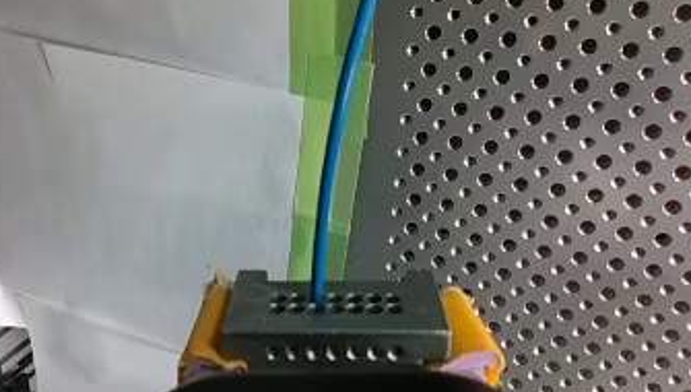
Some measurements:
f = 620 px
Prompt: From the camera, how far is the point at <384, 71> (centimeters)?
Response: 36.4 cm

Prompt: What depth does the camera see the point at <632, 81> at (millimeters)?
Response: 330 mm

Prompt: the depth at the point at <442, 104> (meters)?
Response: 0.361 m

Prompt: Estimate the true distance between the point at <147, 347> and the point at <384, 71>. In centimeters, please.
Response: 32.4 cm

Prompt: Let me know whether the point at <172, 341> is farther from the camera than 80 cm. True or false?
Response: false

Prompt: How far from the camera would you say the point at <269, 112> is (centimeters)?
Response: 39.6 cm

